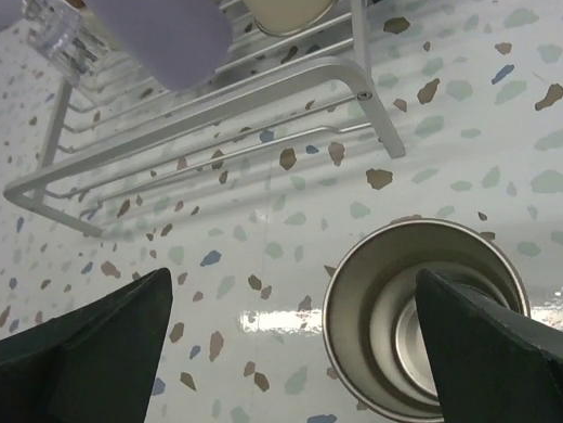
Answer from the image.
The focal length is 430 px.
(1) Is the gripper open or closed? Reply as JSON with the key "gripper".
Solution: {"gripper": "open"}
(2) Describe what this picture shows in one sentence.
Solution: A gripper's two dark fingers are above a shiny metal cup on a speckled surface, with a silver wire rack holding a lavender cup and other items behind it.
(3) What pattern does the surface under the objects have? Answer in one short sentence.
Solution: It is white with scattered brown, green and blue-grey chips, like terrazzo.
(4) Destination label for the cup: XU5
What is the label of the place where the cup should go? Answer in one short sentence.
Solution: The cup should go to XU5.
(5) Compute the depth of the metallic cup at x=383, y=316 in camera coordinates. Roughly is fine.
Solution: 22 centimetres
